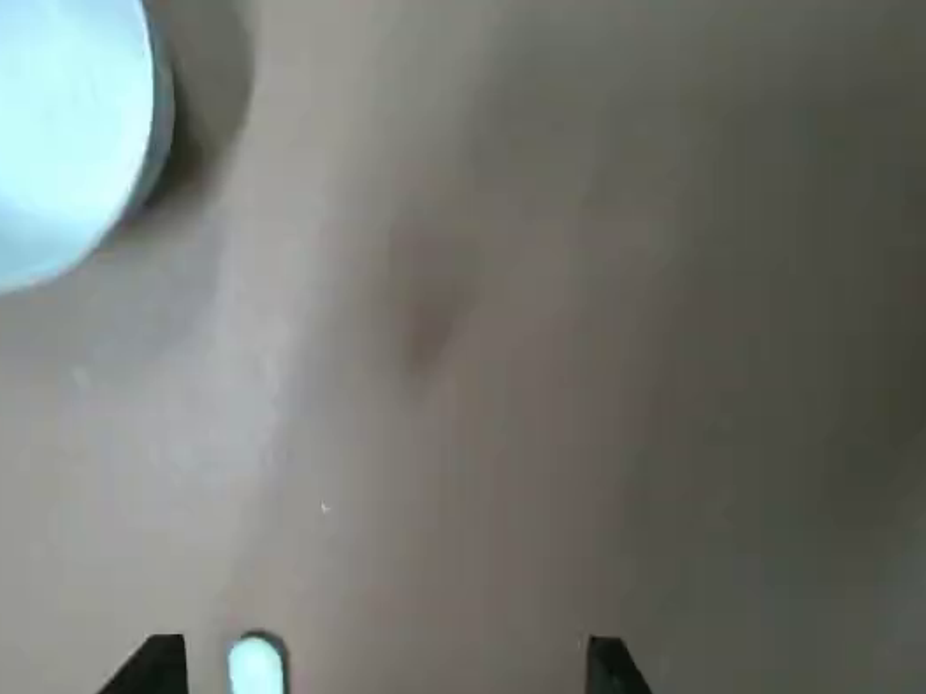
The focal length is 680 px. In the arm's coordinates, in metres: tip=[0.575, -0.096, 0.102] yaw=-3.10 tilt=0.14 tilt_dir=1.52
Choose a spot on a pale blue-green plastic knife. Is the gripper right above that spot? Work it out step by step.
Pale blue-green plastic knife: at (257, 672)
Where the gripper would land: (412, 488)
Gap right in the picture ~ -0.064 m
Gap up in the picture ~ -0.079 m
Picture right, in the arm's axes = (cos(yaw), sin(yaw)) = (cos(-3.10), sin(-3.10)) = (-0.999, -0.042)
Picture up, in the arm's axes = (-sin(yaw), cos(yaw)) = (0.042, -0.999)
Move = gap right * picture right + gap up * picture up = -0.064 * (-0.999, -0.042) + (-0.079) * (0.042, -0.999) = (0.061, 0.082) m
New position = tip + move = (0.575, -0.096) + (0.061, 0.082) = (0.636, -0.014) m
Length of the move = sqrt(0.061**2 + 0.082**2) = 0.102 m
Lined up (within 0.02 m)? 0.102 >= 0.02, so no
